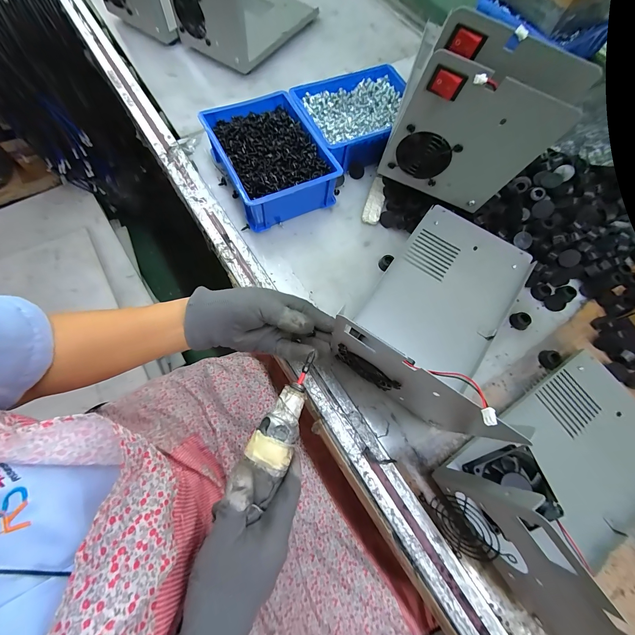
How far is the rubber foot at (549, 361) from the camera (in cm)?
39.0
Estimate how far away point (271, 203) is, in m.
0.42
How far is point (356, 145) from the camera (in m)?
0.47
